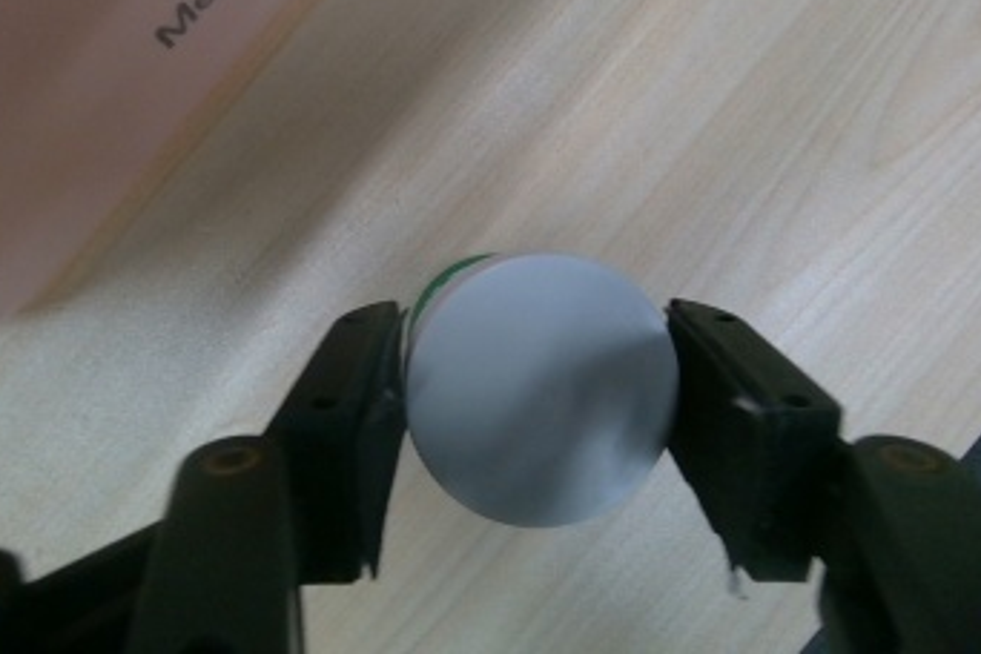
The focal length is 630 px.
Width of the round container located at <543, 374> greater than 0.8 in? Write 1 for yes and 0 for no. 1
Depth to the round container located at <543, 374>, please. It's about 88 mm away.
